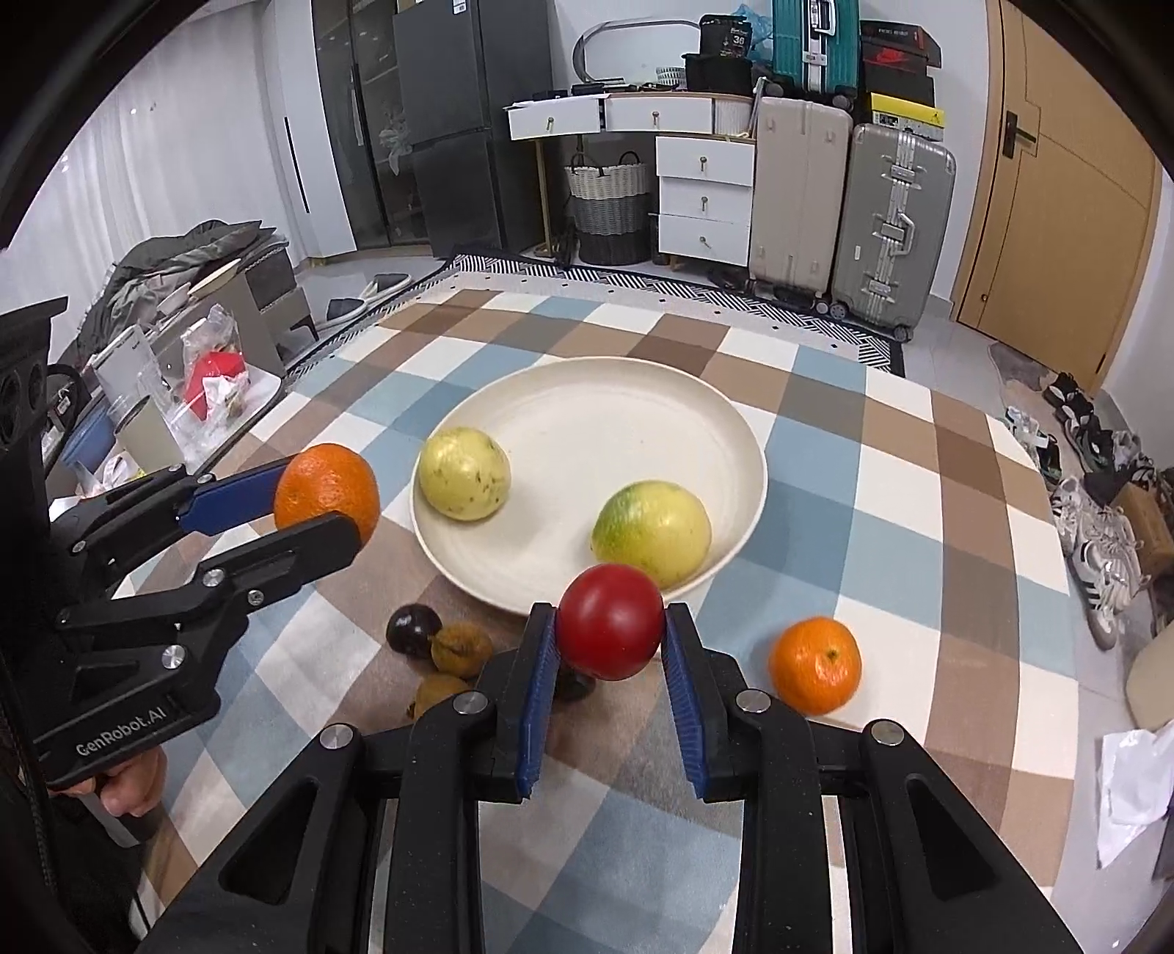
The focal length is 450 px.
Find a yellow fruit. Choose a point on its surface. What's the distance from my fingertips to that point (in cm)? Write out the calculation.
Where the fingertips would meet: pixel (612, 632), depth ≈ 12.9 cm
Yellow fruit: pixel (464, 475), depth ≈ 25.0 cm
Forward = object depth - fingertip depth = 25.0 - 12.9 = 12.1 cm
Right of the fingertips ≈ -8.4 cm
Down from the fingertips ≈ -5.5 cm
Total distance = √(forward² + right² + down²) = √(12.1² + (-8.4)² + (-5.5)²) = 15.7 cm
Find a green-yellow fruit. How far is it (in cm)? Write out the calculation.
Position in the image: (651, 530)
Edges: (603, 507), (708, 555)
Span in pixels = √((708 - 603)² + (555 - 507)²) = 115 px
Physical span ≈ 5.9 cm
Distance from the camera = focal length · physical span / span in pixels = 450 · 5.9 / 115 = 23.1 cm
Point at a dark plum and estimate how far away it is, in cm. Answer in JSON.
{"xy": [413, 630], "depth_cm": 21.5}
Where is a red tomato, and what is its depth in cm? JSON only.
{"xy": [611, 622], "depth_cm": 10.3}
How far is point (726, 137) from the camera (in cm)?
126.0
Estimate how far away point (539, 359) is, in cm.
42.2
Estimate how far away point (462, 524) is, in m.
0.282
